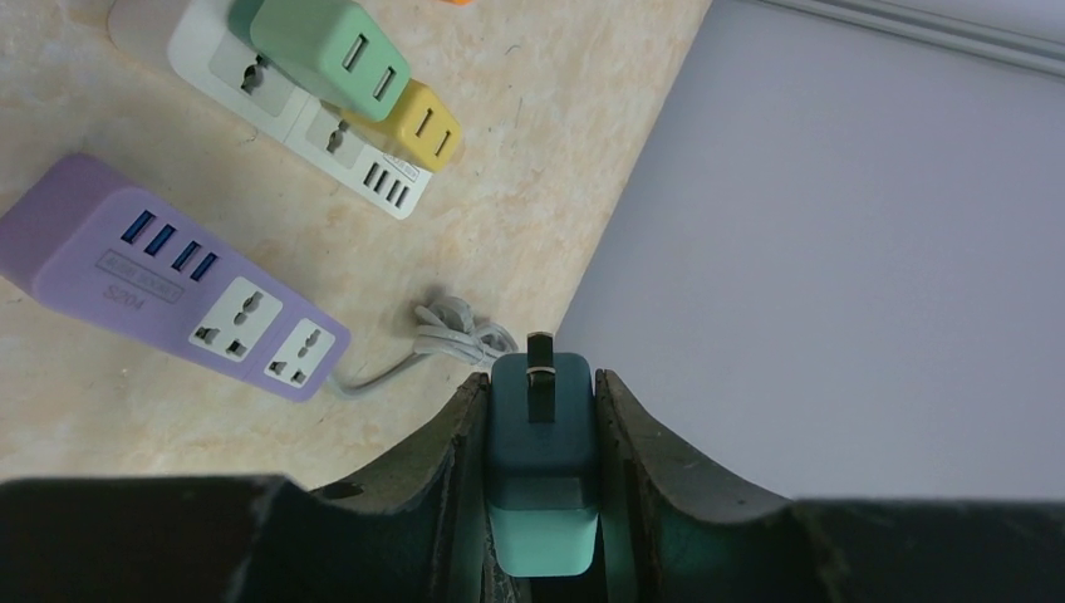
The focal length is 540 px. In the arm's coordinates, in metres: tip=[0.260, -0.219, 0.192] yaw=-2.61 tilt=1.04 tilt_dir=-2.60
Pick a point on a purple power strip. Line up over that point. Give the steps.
Purple power strip: pixel (108, 256)
Where the gripper would land: (146, 175)
Error right in the picture ≈ -0.034 m
Error up in the picture ≈ -0.001 m
Picture right, in the arm's axes = (cos(yaw), sin(yaw)) = (cos(-2.61), sin(-2.61)) = (-0.862, -0.507)
Picture up, in the arm's axes = (-sin(yaw), cos(yaw)) = (0.507, -0.862)
Move = error right × picture right + error up × picture up = -0.034 × (-0.862, -0.507) + (-0.001) × (0.507, -0.862) = (0.029, 0.018) m
New position = tip + move = (0.260, -0.219) + (0.029, 0.018) = (0.289, -0.201) m
Length of the move = √(0.029² + 0.018²) = 0.034 m
Already lined up (within 0.02 m)? 0.034 ≥ 0.02, so no
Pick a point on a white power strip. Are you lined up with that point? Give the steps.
White power strip: pixel (171, 32)
Where the gripper would land: (146, 175)
Error right in the picture ≈ 0.020 m
Error up in the picture ≈ 0.053 m
Picture right, in the arm's axes = (cos(yaw), sin(yaw)) = (cos(-2.61), sin(-2.61)) = (-0.862, -0.507)
Picture up, in the arm's axes = (-sin(yaw), cos(yaw)) = (0.507, -0.862)
Move = error right × picture right + error up × picture up = 0.020 × (-0.862, -0.507) + 0.053 × (0.507, -0.862) = (0.010, -0.056) m
New position = tip + move = (0.260, -0.219) + (0.010, -0.056) = (0.270, -0.275) m
Length of the move = √(0.010² + (-0.056)²) = 0.057 m
Lined up (within 0.02 m)? 0.057 ≥ 0.02, so no
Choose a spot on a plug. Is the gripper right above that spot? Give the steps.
Plug: pixel (416, 135)
Where the gripper would land: (146, 175)
Error right in the picture ≈ 0.071 m
Error up in the picture ≈ 0.003 m
Picture right, in the arm's axes = (cos(yaw), sin(yaw)) = (cos(-2.61), sin(-2.61)) = (-0.862, -0.507)
Picture up, in the arm's axes = (-sin(yaw), cos(yaw)) = (0.507, -0.862)
Move = error right × picture right + error up × picture up = 0.071 × (-0.862, -0.507) + 0.003 × (0.507, -0.862) = (-0.060, -0.039) m
New position = tip + move = (0.260, -0.219) + (-0.060, -0.039) = (0.200, -0.258) m
Length of the move = √((-0.060)² + (-0.039)²) = 0.072 m
Lined up (within 0.02 m)? 0.072 ≥ 0.02, so no
